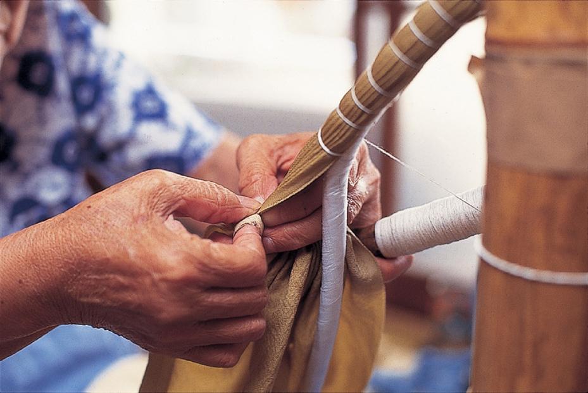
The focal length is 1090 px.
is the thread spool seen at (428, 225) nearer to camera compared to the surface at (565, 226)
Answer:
No.
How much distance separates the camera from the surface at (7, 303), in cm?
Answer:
73.9 centimeters.
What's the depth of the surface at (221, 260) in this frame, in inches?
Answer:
27.7 inches.
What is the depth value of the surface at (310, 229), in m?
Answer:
0.760 meters.
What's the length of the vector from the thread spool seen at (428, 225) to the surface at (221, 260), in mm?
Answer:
158 millimeters.
